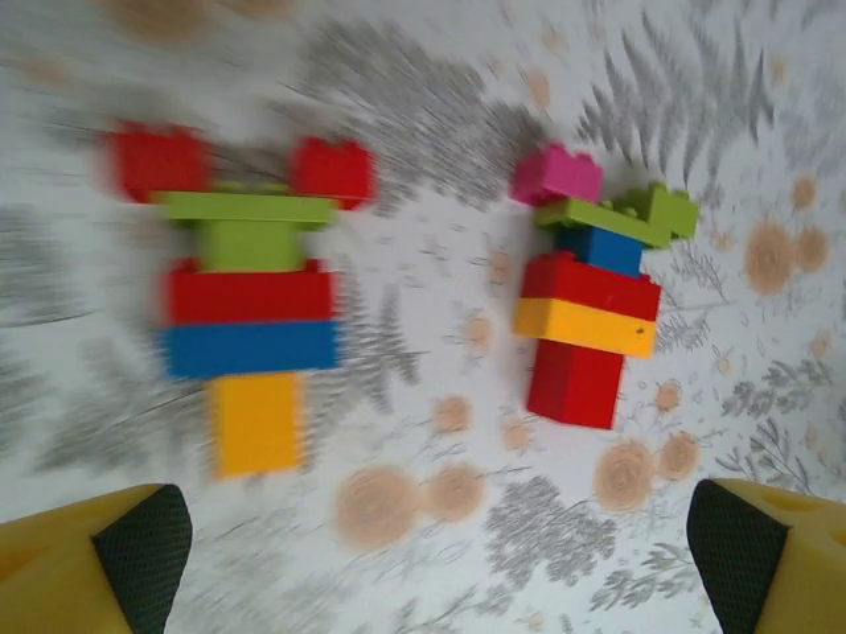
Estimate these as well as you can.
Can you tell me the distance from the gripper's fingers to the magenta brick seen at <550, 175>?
~0.185 m

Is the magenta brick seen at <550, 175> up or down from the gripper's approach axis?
up

